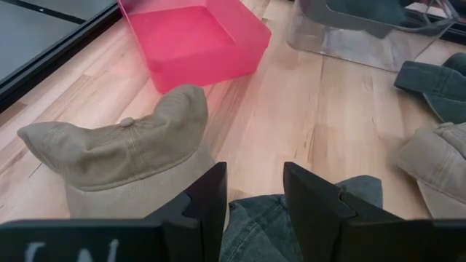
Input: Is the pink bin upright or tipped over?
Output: The pink bin is standing upright.
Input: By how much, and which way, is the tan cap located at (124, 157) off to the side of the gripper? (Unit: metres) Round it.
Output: left: 0.10
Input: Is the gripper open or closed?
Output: It is open.
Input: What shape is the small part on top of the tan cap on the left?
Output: It is a small, round button shape.
